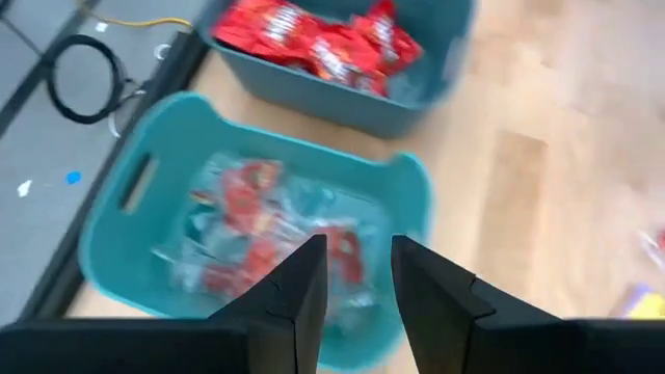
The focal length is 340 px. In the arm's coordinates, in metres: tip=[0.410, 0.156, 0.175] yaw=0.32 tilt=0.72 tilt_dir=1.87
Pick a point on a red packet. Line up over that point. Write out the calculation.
Red packet: at (375, 25)
Where the gripper would land: (346, 289)
Offset right in the image ≈ 0.030 m
Offset up in the image ≈ 0.232 m
Image right, in the arm's axes = (cos(yaw), sin(yaw)) = (cos(0.32), sin(0.32)) = (0.949, 0.315)
Image up, in the arm's axes = (-sin(yaw), cos(yaw)) = (-0.315, 0.949)
Move = offset right * image right + offset up * image up = 0.030 * (0.949, 0.315) + 0.232 * (-0.315, 0.949) = (-0.045, 0.230) m
New position = tip + move = (0.410, 0.156) + (-0.045, 0.230) = (0.365, 0.386) m
Length of the move = sqrt((-0.045)^2 + 0.230^2) = 0.234 m
Lined up before moving (within 0.02 m)? 0.234 >= 0.02, so no
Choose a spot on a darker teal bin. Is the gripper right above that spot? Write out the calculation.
Darker teal bin: at (432, 20)
Where the gripper would land: (346, 289)
Offset right in the image ≈ 0.083 m
Offset up in the image ≈ 0.239 m
Image right, in the arm's axes = (cos(yaw), sin(yaw)) = (cos(0.32), sin(0.32)) = (0.949, 0.315)
Image up, in the arm's axes = (-sin(yaw), cos(yaw)) = (-0.315, 0.949)
Move = offset right * image right + offset up * image up = 0.083 * (0.949, 0.315) + 0.239 * (-0.315, 0.949) = (0.003, 0.253) m
New position = tip + move = (0.410, 0.156) + (0.003, 0.253) = (0.413, 0.409) m
Length of the move = sqrt(0.003^2 + 0.253^2) = 0.253 m
Lined up (within 0.02 m)? 0.253 >= 0.02, so no
